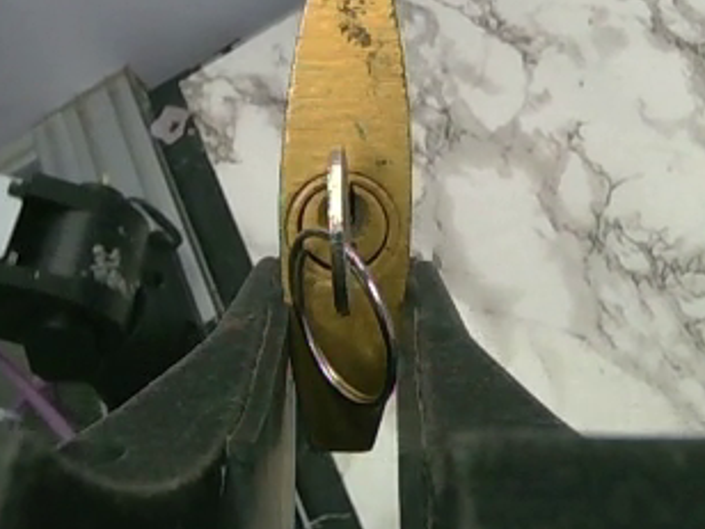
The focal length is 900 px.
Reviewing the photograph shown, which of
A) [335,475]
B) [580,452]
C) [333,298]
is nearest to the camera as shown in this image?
[580,452]

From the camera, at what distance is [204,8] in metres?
0.73

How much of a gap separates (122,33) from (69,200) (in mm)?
307

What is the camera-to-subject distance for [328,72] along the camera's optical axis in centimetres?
11.7

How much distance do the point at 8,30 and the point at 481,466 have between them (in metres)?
0.73

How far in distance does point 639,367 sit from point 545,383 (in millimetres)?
48

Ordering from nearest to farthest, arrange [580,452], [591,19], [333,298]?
[580,452], [333,298], [591,19]

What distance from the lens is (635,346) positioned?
45.7cm

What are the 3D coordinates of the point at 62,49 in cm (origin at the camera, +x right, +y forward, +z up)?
(-23.1, 71.3, 17.2)

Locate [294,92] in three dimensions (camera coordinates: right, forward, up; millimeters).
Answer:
(-8, 117, 23)

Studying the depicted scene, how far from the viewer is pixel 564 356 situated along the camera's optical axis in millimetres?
469

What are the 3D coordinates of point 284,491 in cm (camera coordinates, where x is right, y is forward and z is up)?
(-0.7, 9.9, -2.4)

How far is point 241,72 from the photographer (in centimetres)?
69.1

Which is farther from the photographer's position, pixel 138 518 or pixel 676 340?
pixel 676 340

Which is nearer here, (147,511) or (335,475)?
(147,511)

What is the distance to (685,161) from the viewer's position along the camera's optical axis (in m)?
0.50

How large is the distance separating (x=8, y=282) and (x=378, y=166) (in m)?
0.35

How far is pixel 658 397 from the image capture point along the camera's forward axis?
17.32 inches

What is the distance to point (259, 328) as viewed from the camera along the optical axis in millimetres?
112

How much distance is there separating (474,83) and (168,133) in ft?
0.81

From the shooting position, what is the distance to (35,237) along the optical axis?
45.1 centimetres

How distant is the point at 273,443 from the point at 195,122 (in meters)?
0.61

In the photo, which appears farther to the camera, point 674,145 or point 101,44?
point 101,44
